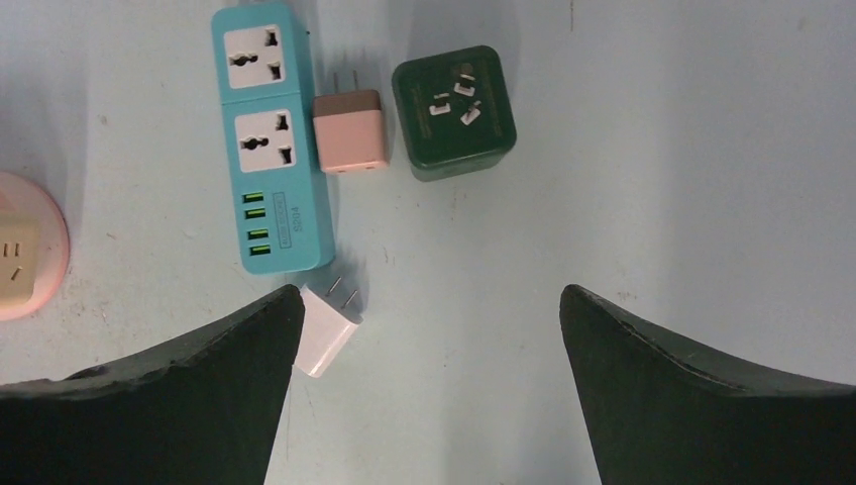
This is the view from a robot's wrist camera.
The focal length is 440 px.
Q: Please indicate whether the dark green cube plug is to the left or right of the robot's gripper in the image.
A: right
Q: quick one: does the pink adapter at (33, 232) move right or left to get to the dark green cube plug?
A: right
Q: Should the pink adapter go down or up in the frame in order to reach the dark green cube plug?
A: up
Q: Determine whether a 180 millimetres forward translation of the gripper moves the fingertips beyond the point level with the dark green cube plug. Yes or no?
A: yes
